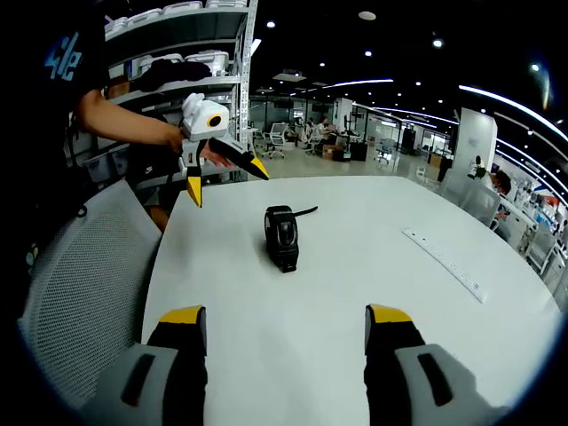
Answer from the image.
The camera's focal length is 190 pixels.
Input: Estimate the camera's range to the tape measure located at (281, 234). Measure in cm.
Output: 29.2 centimetres
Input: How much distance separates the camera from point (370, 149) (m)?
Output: 5.028 metres
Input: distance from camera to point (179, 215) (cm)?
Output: 44.1 centimetres
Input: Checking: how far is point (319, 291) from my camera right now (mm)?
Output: 268 millimetres
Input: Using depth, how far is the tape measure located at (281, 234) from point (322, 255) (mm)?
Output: 99 millimetres
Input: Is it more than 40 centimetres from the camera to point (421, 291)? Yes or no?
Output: No
